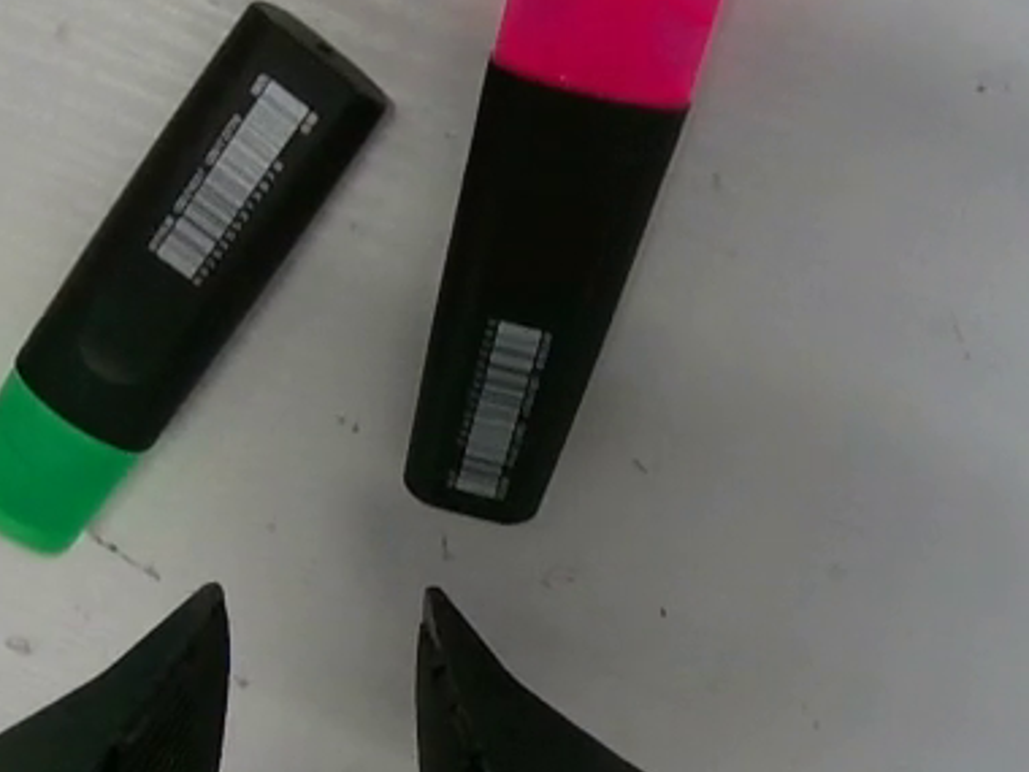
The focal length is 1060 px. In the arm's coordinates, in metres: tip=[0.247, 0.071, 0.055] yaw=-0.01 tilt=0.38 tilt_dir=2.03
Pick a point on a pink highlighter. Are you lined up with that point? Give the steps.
Pink highlighter: pixel (570, 207)
Spot straight below the gripper: (380, 446)
Offset right in the image ≈ 0.030 m
Offset up in the image ≈ 0.049 m
Image right, in the arm's axes = (cos(yaw), sin(yaw)) = (cos(-0.01), sin(-0.01)) = (1.000, -0.010)
Image up, in the arm's axes = (-sin(yaw), cos(yaw)) = (0.010, 1.000)
Move = offset right × image right + offset up × image up = 0.030 × (1.000, -0.010) + 0.049 × (0.010, 1.000) = (0.030, 0.049) m
Goal = tip + move = (0.247, 0.071) + (0.030, 0.049) = (0.277, 0.120) m
Distance to move = √(0.030² + 0.049²) = 0.057 m
Lined up (within 0.02 m)? 0.057 ≥ 0.02, so no
